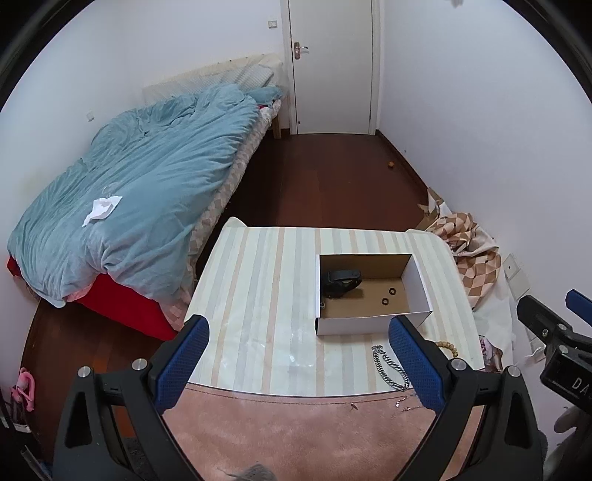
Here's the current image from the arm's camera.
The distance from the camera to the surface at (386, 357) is 321 mm.
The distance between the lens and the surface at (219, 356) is 337 mm.
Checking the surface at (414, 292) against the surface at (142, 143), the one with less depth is the surface at (414, 292).
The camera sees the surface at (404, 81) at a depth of 1281 mm.
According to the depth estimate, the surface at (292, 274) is 448 mm from the camera.
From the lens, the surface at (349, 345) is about 343 mm away.
